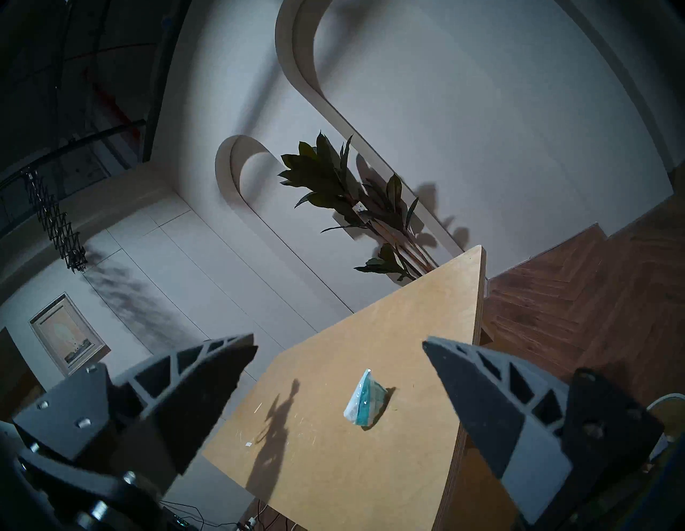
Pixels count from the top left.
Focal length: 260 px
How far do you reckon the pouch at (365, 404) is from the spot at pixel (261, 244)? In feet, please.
Approximately 7.3 feet
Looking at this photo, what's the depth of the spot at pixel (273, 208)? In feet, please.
Approximately 7.9 feet
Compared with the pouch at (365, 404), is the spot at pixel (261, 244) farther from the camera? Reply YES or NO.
YES
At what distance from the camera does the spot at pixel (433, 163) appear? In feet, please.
Approximately 5.2 feet
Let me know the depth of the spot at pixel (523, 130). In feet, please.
Approximately 4.1 feet
